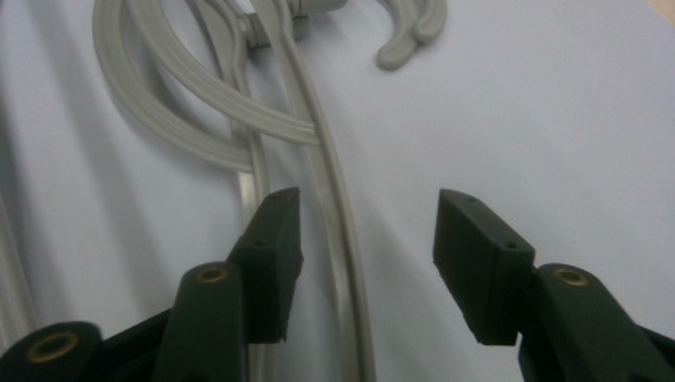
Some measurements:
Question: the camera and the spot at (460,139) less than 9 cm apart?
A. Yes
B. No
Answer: B.

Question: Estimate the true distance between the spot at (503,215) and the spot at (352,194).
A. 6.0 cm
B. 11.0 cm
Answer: A.

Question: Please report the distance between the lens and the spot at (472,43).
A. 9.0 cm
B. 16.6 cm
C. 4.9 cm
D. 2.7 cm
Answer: B.

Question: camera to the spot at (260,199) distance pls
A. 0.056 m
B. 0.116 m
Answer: B.

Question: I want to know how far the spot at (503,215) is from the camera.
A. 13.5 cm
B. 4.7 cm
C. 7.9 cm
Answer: A.

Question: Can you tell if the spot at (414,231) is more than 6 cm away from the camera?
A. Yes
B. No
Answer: A.

